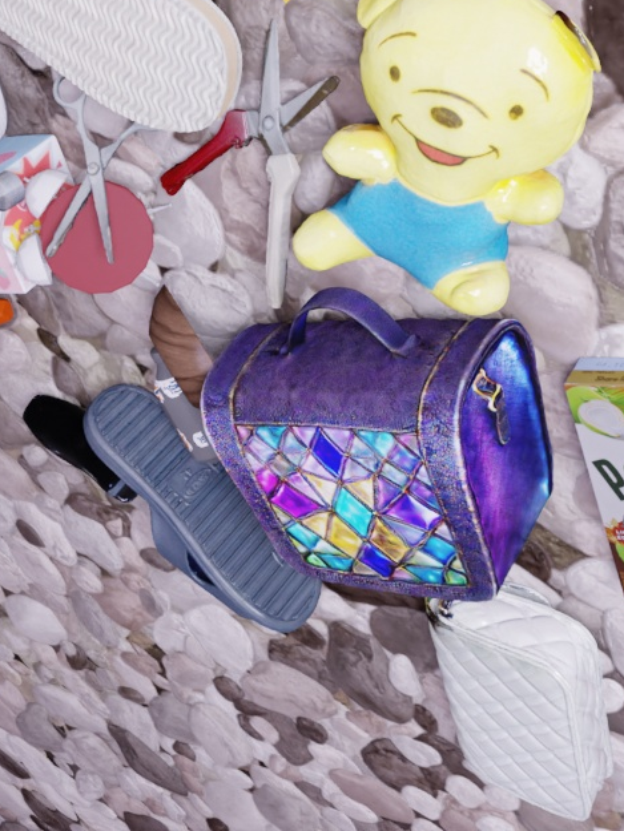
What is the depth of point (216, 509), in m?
1.030
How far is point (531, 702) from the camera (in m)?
0.950
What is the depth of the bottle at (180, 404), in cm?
101.9
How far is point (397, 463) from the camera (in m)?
0.793
